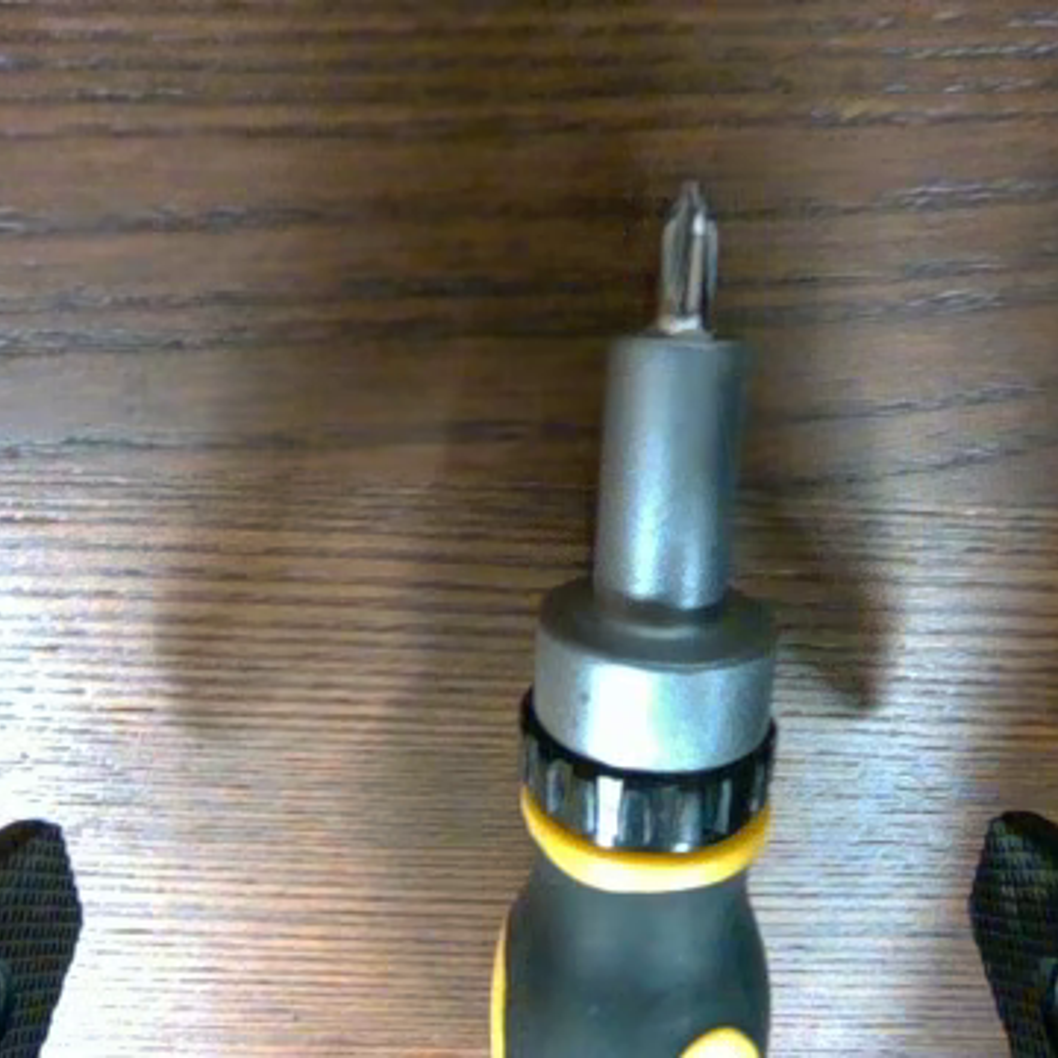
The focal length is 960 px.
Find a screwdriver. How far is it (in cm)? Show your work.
Location: (630, 980)
Opposite edges: (538, 618), (770, 623)
Size in pixels = √((770 − 538)² + (623 − 618)²) = 232 px
Actual size ≈ 2.0 cm
Distance = focal length × actual size / size in pixels = 960 × 2.0 / 232 = 8.3 cm
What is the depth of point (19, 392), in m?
0.091
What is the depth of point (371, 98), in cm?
8.0
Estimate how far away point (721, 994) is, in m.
0.091
